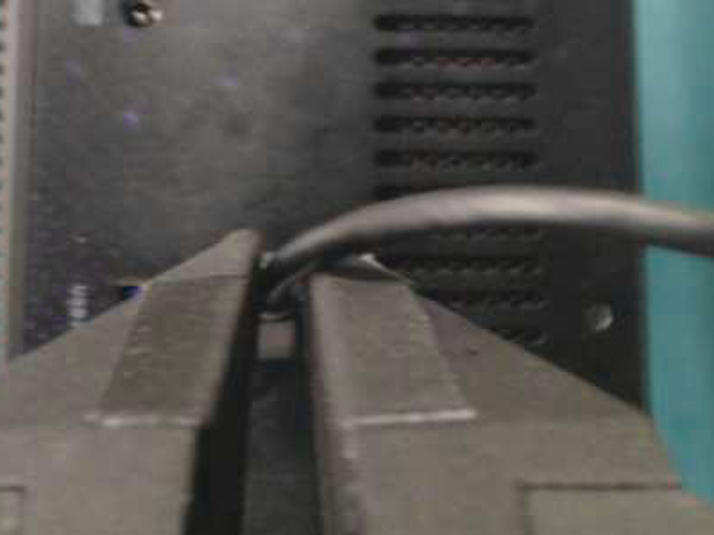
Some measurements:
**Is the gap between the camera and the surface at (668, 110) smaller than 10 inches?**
No.

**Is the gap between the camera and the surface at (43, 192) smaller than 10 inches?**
Yes.

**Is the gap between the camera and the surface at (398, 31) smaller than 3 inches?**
No.

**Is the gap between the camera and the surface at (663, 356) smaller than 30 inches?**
Yes.

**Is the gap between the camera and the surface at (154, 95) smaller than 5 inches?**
No.

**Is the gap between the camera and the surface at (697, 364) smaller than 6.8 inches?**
No.

